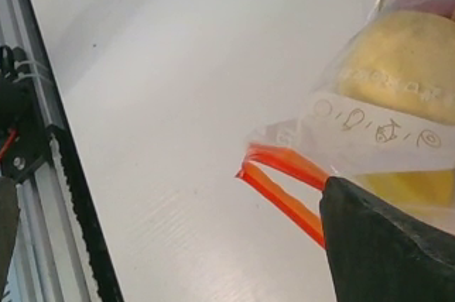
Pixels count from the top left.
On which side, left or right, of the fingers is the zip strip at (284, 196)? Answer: right
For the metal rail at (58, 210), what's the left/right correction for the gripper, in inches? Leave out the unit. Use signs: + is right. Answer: -4.5
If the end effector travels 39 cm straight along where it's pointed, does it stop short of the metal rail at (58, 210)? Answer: Nope
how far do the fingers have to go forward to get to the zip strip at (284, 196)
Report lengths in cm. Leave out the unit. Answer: 9.0
